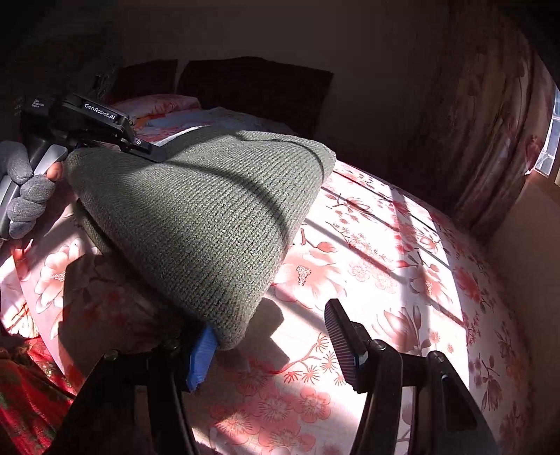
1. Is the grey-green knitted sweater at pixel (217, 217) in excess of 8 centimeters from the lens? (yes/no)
Yes
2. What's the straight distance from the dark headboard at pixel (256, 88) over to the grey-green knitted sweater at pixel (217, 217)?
190.6 centimeters
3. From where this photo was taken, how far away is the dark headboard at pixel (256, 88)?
148.9 centimeters
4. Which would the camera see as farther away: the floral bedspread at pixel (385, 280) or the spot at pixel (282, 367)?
The floral bedspread at pixel (385, 280)
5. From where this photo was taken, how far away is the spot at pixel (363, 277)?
20.1 centimeters
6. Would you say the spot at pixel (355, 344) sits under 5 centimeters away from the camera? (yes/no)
No
